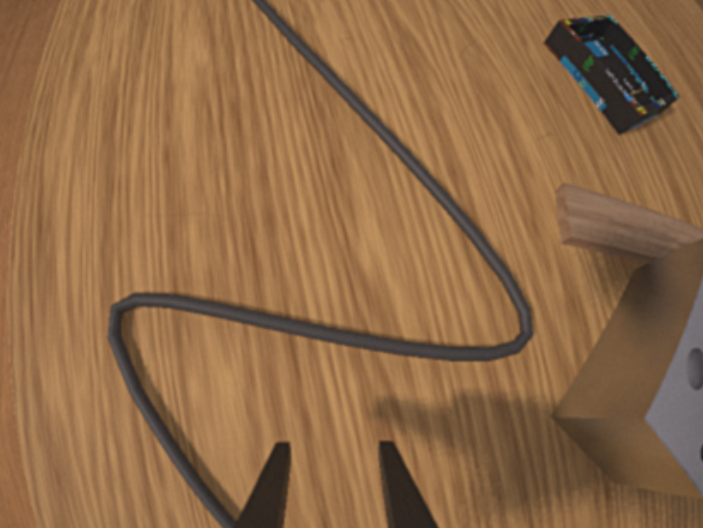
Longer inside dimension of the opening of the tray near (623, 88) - 2.4 inches
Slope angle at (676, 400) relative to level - 0 deg
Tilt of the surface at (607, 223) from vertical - 90 deg
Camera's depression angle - 71 deg
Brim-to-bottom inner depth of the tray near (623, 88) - 0.6 inches
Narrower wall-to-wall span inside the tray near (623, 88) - 2.2 inches
